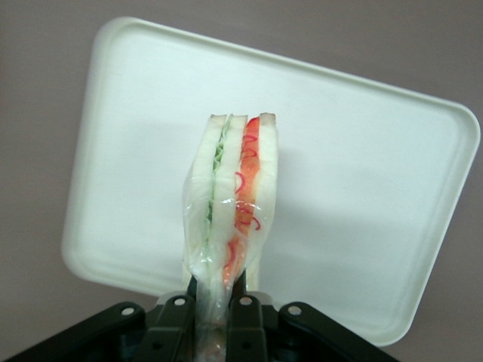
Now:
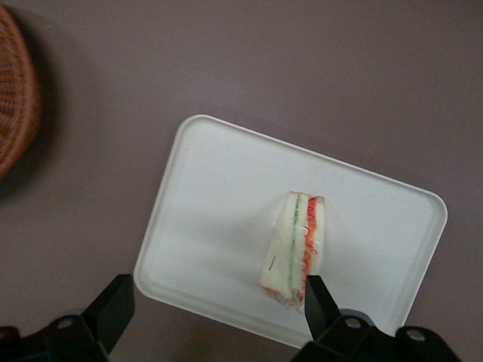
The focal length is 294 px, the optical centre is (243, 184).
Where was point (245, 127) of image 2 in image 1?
[192, 32]
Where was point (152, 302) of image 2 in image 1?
[94, 288]
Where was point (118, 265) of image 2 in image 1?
[39, 243]
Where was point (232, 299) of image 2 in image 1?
hidden
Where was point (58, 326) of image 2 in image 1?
on the gripper
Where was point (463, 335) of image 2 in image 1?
out of view
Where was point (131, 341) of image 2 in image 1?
hidden
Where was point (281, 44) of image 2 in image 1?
out of view
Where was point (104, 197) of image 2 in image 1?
[5, 152]
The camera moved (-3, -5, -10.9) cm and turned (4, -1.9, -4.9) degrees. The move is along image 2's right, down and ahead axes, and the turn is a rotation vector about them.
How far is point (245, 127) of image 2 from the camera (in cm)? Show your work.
Match in image 1: (192, 32)
Lens distortion: small
Corrected for the turn = (192, 32) rotated by (-4, 1.9, 4.9) degrees = (215, 55)
Parallax in y = 55 - 127 = -72 px
Pixels from centre = 55 - 184 = -129 px
Depth = (focal length × move down - pixels from centre × move ahead) / parallax = (294 × (-5) - (-129) × (-10.9)) / (-72) = (-1470 - 1406.1) / (-72) = -2876.1 / (-72) = 39.9 cm
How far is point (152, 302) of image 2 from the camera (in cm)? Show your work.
Match in image 1: (94, 288)
Lens distortion: small
Corrected for the turn = (94, 288) rotated by (-4, 1.9, 4.9) degrees = (93, 297)
Parallax in x = 93 - 152 = -59 px
Pixels from centre = 93 - 243 = -150 px
Depth = (focal length × move right - pixels from centre × move ahead) / parallax = (294 × (-3) - (-150) × (-10.9)) / (-59) = (-882 - 1635) / (-59) = -2517 / (-59) = 42.7 cm
